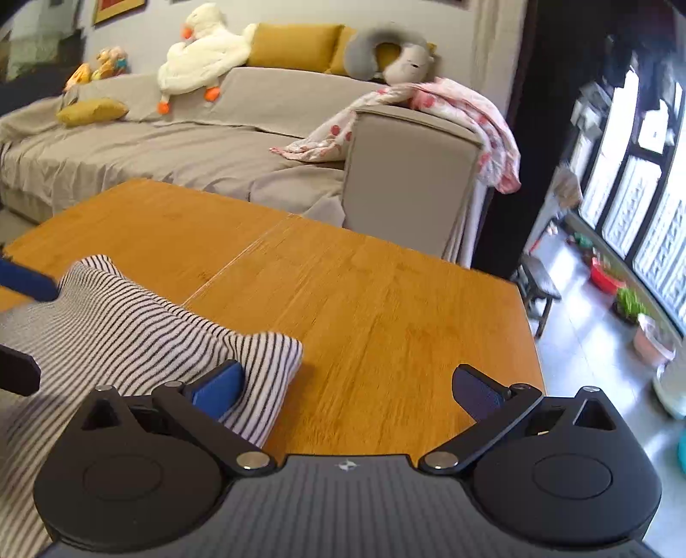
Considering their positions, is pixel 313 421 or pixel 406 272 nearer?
pixel 313 421

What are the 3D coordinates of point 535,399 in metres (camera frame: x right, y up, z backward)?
(0.053, -0.031, -0.076)

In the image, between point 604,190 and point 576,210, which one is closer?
point 604,190

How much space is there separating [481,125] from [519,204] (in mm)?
540

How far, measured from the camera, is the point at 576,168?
2.844m

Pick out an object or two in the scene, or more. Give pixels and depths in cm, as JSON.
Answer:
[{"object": "spotted pink blanket", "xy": [462, 111], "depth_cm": 58.0}, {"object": "wooden table", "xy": [386, 309], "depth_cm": 24.7}]

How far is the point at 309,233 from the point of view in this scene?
326 mm

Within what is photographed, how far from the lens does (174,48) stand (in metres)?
1.144

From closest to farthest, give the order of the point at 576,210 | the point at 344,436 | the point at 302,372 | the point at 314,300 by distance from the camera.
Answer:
the point at 344,436, the point at 302,372, the point at 314,300, the point at 576,210

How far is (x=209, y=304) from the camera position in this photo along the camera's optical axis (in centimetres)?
21.3

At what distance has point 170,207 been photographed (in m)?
0.320

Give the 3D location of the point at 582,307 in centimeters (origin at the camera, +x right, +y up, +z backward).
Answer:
(140.7, -9.9, -154.1)

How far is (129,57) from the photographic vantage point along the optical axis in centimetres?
126.0

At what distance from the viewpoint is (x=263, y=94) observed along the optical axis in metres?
1.089

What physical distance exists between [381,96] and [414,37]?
596 mm

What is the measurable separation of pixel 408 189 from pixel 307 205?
0.202m

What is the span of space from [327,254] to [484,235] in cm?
98.0

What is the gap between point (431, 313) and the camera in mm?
255
